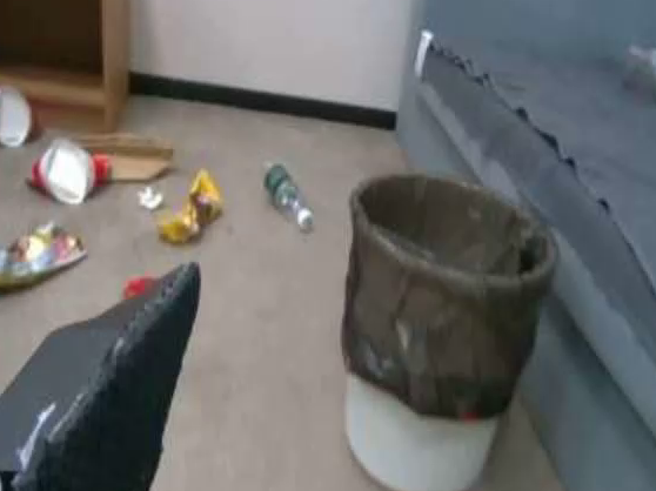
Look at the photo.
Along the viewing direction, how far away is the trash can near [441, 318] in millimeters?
roughly 602 mm
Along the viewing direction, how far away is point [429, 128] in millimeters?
roughly 1432 mm
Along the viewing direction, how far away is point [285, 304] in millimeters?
roughly 1008 mm
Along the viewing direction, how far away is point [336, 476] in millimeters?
roughly 724 mm
